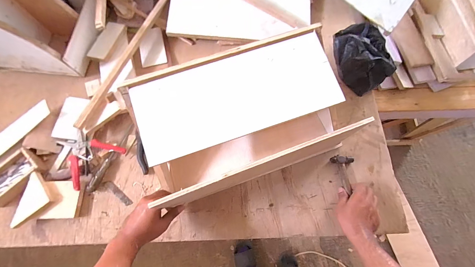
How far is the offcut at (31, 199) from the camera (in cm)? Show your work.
Opposite edges: (37, 171), (13, 228)
Real span across the line of sight ≈ 15.9 cm
Span in the image = √((37 − 13)² + (228 − 171)²) = 62 px
Focal length ≈ 220 px
Depth = focal length × real span ÷ span in the image = 220 × 15.9 ÷ 62 = 56.4 cm
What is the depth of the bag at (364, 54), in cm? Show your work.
Opposite edges: (347, 27), (376, 87)
Real span across the line of sight ≈ 20.3 cm
Span in the image = √((376 − 347)² + (87 − 27)²) = 67 px
Depth = focal length × real span ÷ span in the image = 220 × 20.3 ÷ 67 = 66.7 cm
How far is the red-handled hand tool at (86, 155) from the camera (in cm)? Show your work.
Opposite edges: (74, 189), (125, 148)
Real span across the line of sight ≈ 18.5 cm
Span in the image = √((125 − 74)² + (189 − 148)²) = 65 px
Depth = focal length × real span ÷ span in the image = 220 × 18.5 ÷ 65 = 62.6 cm
